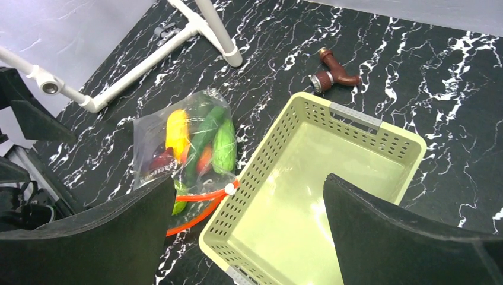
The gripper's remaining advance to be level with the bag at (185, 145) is 9.6 in.
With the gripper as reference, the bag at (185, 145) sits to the left.
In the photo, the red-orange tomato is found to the left of the gripper.
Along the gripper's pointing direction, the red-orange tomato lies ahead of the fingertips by 6.9 in.
